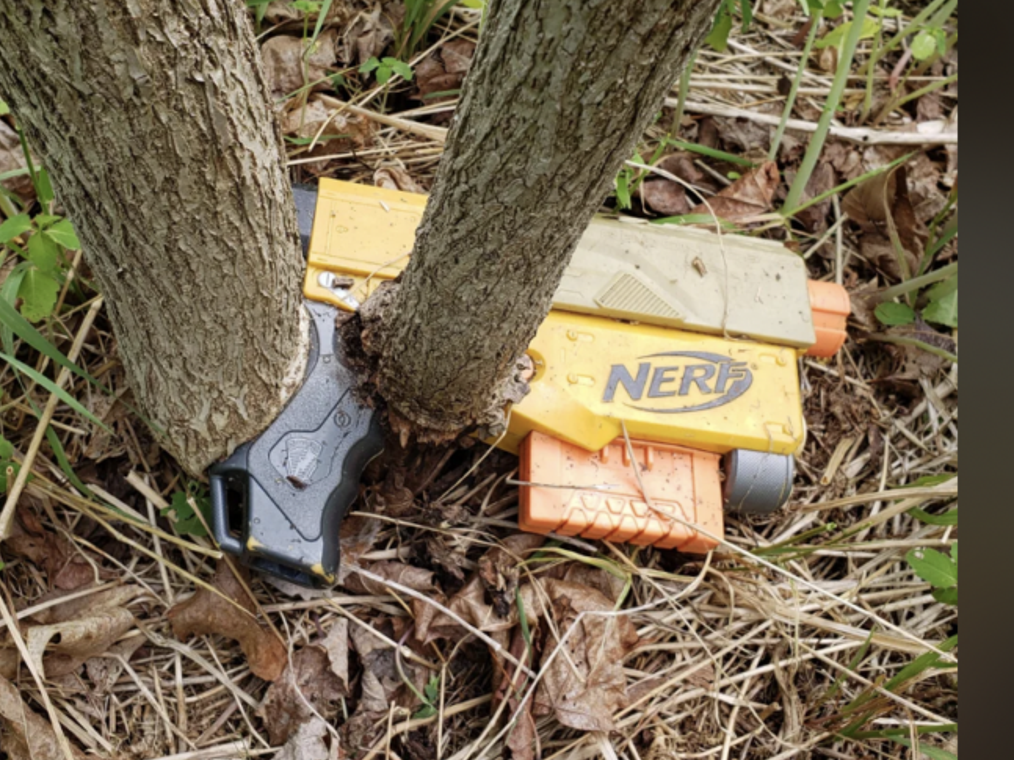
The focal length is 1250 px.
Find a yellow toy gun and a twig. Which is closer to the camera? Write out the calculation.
Yellow toy gun: at (596, 395), depth ≈ 66.6 cm
Twig: at (811, 127), depth ≈ 82.9 cm
Depths: 66.6 < 82.9
Closer: yellow toy gun
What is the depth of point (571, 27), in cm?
40.5
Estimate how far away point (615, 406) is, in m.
0.67
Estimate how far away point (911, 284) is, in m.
0.77
